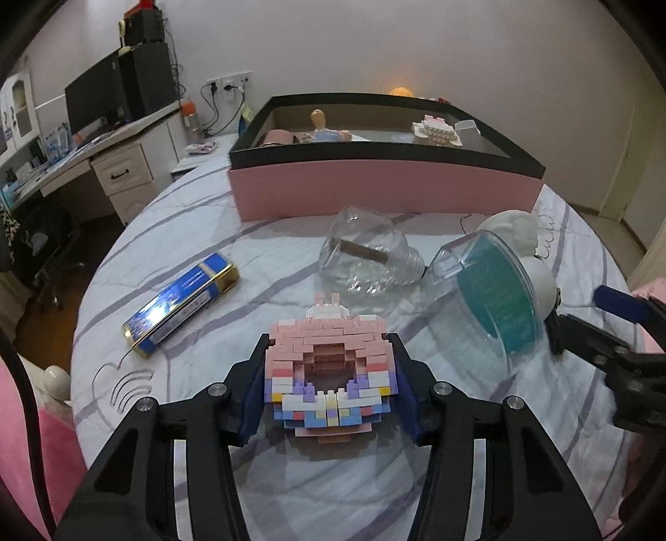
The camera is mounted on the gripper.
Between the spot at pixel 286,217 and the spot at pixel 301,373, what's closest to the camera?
spot at pixel 301,373
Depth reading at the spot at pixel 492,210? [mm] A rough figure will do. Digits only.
187
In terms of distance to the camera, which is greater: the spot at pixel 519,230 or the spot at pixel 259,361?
spot at pixel 519,230
